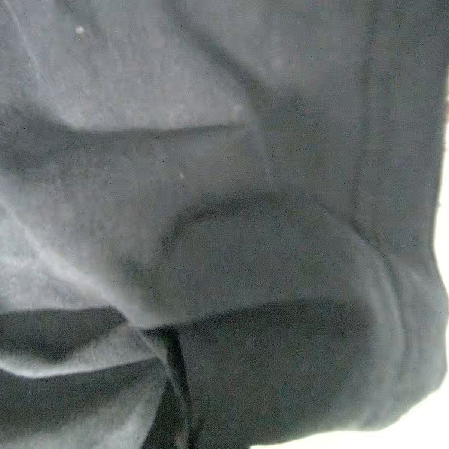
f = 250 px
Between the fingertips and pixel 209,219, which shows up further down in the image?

the fingertips

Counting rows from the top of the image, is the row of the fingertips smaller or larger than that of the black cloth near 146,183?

larger

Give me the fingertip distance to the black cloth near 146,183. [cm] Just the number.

6.5

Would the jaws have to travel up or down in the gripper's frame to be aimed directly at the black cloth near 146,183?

up

